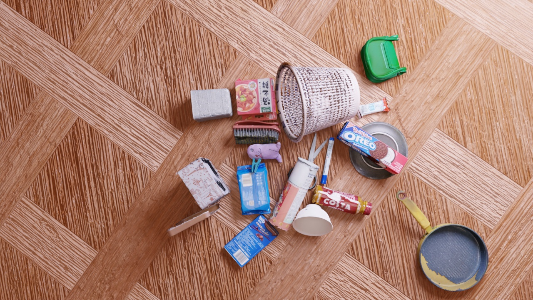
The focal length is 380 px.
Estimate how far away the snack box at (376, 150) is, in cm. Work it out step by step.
Edges: (341, 128), (403, 167)
Physical span ≈ 21.4 cm
Span in the image = √((403 - 341)² + (167 - 128)²) = 73 px
Depth = focal length · physical span / span in the image = 380 · 21.4 / 73 = 111.4 cm
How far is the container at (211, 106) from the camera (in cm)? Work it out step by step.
Edges: (191, 104), (231, 104)
Physical span ≈ 12.3 cm
Span in the image = 231 - 191 = 40 px
Depth = focal length · physical span / span in the image = 380 · 12.3 / 40 = 116.8 cm
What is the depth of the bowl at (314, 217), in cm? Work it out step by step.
Edges: (292, 224), (332, 224)
Physical span ≈ 12.1 cm
Span in the image = 332 - 292 = 40 px
Depth = focal length · physical span / span in the image = 380 · 12.1 / 40 = 115.0 cm
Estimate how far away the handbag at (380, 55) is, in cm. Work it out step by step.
Edges: (374, 37), (384, 81)
Physical span ≈ 13.6 cm
Span in the image = √((384 - 374)² + (81 - 37)²) = 45 px
Depth = focal length · physical span / span in the image = 380 · 13.6 / 45 = 114.8 cm
